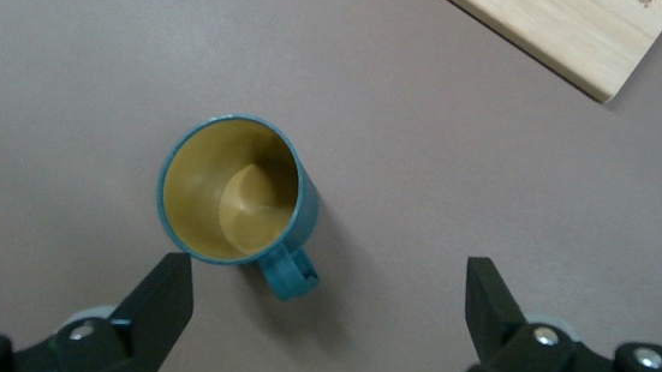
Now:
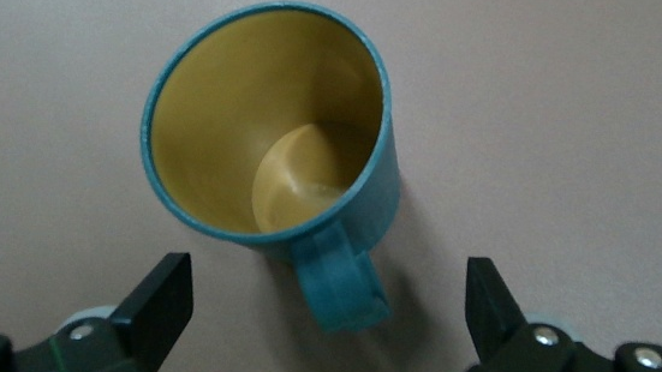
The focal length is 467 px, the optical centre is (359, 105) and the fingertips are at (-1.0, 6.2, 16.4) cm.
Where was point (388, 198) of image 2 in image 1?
[311, 217]
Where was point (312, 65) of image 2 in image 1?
[249, 137]
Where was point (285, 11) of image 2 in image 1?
[229, 120]
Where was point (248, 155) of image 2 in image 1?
[213, 195]
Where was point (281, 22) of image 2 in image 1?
[228, 125]
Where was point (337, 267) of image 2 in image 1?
[285, 267]
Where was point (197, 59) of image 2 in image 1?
[179, 155]
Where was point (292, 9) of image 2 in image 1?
[234, 119]
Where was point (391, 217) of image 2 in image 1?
[314, 222]
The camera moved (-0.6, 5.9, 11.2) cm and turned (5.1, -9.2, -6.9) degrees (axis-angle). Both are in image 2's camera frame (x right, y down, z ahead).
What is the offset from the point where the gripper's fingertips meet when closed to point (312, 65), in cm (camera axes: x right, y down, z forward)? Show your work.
Match in image 1: (249, 137)
Lens distortion: small
Corrected for the turn = (249, 137) rotated by (-5.1, 9.2, 6.9) degrees = (320, 169)
Disparity in y = 169 − 65 = 104 px
Pixels from centre = 169 − 105 = 64 px
Depth = (focal length × move down − pixels from centre × move ahead) ÷ disparity = (467 × 5.9 − 64 × 11.2) ÷ 104 = (2755.3 − 716.8) ÷ 104 = 2038.5 ÷ 104 = 19.6 cm
Right of the camera = (x − centre x) × depth ÷ focal length = (312 − 359) × 19.6 ÷ 467 = -2.0 cm
Down from the camera = (y − centre y) × depth ÷ focal length = (65 − 105) × 19.6 ÷ 467 = -1.7 cm
From the fingertips = (right, down, depth) − fingertips = (-2.0, -1.7, 19.6) − (-1.0, 6.2, 16.4) = (-1.0, -7.9, 3.2) cm
Between the fingers? no
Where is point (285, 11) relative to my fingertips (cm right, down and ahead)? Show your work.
Match in image 1: (229, 120)
Lens distortion: small
Corrected for the turn = (229, 120) rotated by (-5.1, 9.2, 6.9) degrees = (303, 150)
Disparity in y = 150 − 11 = 139 px
Pixels from centre = 150 − 105 = 45 px
Depth = (focal length × move down − pixels from centre × move ahead) ÷ disparity = (467 × 5.9 − 45 × 11.2) ÷ 139 = (2755.3 − 504) ÷ 139 = 2251.3 ÷ 139 = 16.2 cm
Right of the camera = (x − centre x) × depth ÷ focal length = (285 − 359) × 16.2 ÷ 467 = -2.6 cm
Down from the camera = (y − centre y) × depth ÷ focal length = (11 − 105) × 16.2 ÷ 467 = -3.3 cm
From the fingertips = (right, down, depth) − fingertips = (-2.6, -3.3, 16.2) − (-1.0, 6.2, 16.4) = (-1.6, -9.5, -0.2) cm
Between the fingers? no
